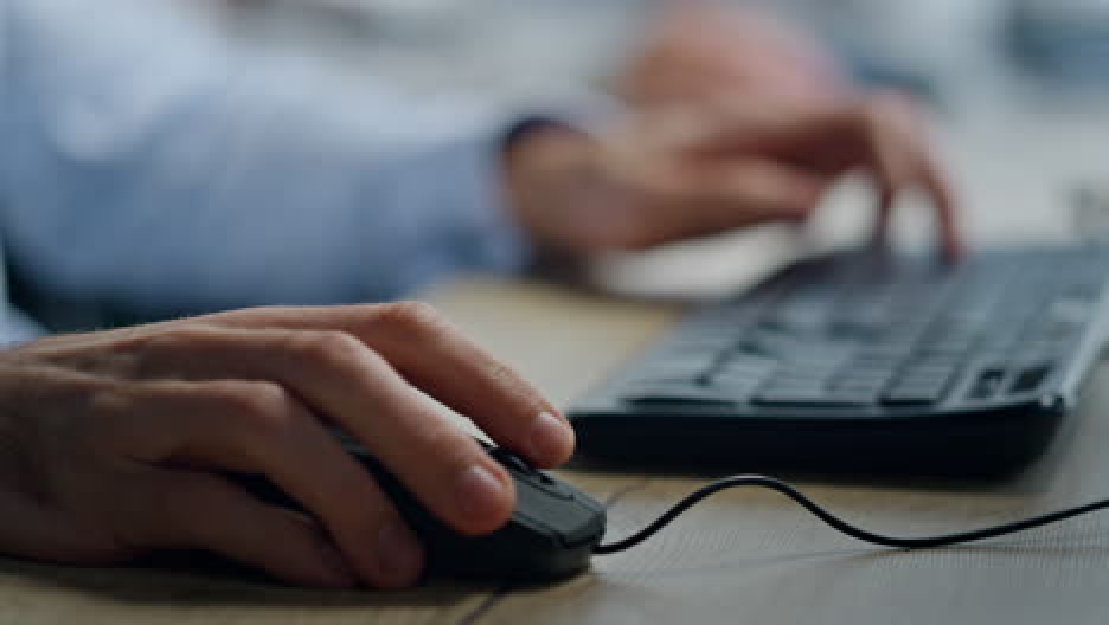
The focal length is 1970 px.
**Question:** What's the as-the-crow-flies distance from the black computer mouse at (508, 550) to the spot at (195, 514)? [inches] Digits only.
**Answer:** 3.2

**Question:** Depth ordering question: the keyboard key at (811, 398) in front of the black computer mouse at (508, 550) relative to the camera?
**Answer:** No

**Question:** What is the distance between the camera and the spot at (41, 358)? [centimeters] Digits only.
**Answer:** 53.9

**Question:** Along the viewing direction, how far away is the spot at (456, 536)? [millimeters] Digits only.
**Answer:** 510

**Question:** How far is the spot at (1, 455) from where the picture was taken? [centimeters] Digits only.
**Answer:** 53.3

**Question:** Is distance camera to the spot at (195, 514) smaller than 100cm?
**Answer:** Yes

